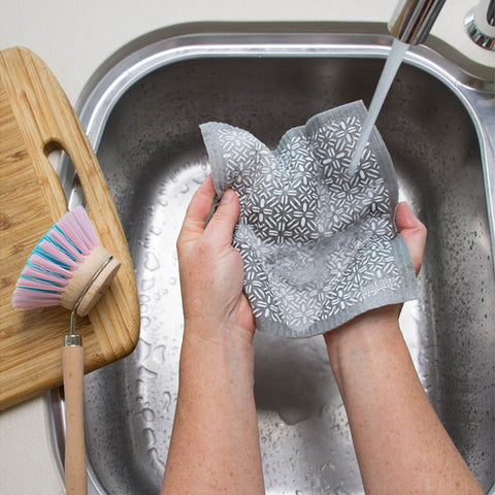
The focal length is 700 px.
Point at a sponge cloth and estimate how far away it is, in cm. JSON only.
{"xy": [312, 223], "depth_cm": 60.8}
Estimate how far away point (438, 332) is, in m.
0.718
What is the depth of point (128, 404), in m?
0.693
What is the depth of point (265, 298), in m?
0.596
